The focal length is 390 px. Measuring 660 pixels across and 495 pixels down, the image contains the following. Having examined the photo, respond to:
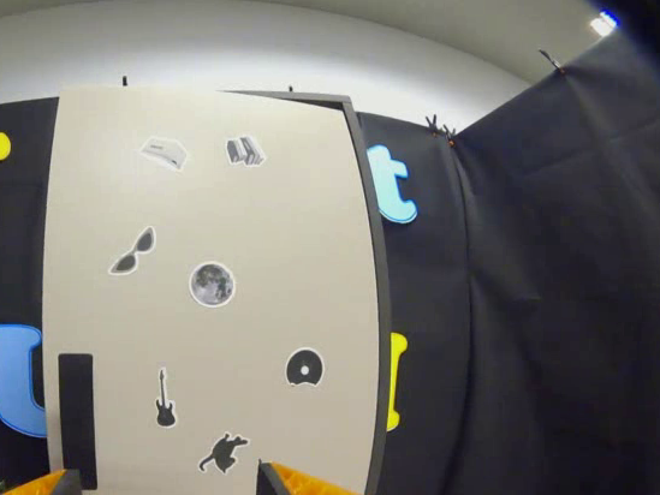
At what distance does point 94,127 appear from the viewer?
35.2cm

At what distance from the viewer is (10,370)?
56.8cm

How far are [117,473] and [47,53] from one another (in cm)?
129.2

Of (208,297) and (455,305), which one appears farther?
(455,305)

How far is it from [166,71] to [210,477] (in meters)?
1.133

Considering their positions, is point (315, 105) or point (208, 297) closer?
point (208, 297)

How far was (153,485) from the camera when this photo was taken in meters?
0.269

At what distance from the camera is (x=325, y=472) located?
35.3 cm

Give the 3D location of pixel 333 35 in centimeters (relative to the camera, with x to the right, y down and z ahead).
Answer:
(11.2, -90.4, 130.1)

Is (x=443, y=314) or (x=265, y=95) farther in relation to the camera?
(x=443, y=314)

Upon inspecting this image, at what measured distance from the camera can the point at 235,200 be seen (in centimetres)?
38.9

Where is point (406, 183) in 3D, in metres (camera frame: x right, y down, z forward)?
(0.247, -0.224, 1.193)

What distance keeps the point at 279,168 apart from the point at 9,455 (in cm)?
84.2

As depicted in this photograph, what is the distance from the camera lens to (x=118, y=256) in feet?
1.054

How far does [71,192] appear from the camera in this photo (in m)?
0.320

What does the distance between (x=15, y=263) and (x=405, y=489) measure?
1263mm

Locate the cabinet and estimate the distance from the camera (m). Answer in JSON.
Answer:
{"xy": [367, 341], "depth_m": 0.413}

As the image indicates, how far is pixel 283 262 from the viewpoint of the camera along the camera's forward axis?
391 millimetres
